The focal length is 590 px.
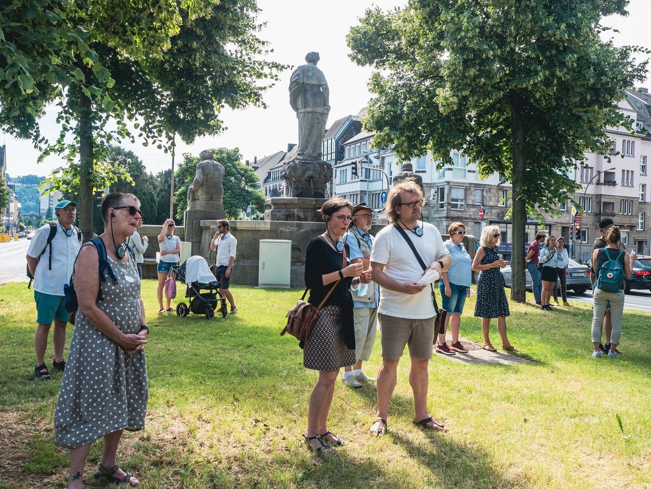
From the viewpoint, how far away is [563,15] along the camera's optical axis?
15547 millimetres

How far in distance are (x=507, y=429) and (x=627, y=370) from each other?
3.76m

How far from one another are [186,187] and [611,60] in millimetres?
56287

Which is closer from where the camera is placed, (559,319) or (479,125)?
(559,319)

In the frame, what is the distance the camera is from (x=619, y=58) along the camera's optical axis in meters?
15.8

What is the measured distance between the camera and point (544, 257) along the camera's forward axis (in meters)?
16.0

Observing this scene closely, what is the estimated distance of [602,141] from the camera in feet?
63.7

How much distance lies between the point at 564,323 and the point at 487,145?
25.5 ft

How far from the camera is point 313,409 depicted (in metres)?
4.59

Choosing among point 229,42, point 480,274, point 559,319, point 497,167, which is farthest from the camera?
point 497,167

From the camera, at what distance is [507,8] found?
51.8 ft

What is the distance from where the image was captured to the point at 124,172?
15.7 m

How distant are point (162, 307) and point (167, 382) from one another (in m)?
5.70

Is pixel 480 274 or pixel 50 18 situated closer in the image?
pixel 50 18

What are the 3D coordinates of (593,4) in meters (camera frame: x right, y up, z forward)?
(7.16, 6.41, 15.86)

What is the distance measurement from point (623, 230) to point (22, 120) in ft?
216

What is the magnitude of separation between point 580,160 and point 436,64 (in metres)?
5.26

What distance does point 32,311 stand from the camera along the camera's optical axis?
11.7m

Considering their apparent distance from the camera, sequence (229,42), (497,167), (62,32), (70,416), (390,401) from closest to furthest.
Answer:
(70,416)
(62,32)
(390,401)
(229,42)
(497,167)

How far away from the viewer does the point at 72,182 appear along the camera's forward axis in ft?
47.8

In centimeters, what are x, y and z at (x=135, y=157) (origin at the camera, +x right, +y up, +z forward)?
(-2490, 1133, 7769)

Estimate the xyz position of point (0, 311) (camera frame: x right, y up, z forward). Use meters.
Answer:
(-6.42, -1.32, 11.71)

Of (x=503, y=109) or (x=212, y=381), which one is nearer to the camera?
(x=212, y=381)
